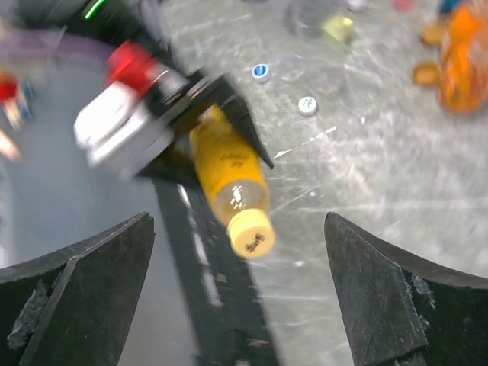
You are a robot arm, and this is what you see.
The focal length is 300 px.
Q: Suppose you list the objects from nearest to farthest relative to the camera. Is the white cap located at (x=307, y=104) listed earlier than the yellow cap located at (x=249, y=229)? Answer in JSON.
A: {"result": "no"}
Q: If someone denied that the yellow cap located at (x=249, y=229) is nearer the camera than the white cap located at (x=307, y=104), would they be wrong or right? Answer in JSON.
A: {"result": "wrong"}
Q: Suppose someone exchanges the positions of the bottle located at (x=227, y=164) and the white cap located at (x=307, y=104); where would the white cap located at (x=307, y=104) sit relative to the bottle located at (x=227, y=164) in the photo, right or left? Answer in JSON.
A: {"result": "left"}
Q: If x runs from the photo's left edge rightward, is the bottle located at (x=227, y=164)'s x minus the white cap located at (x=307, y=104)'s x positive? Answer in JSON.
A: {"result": "no"}
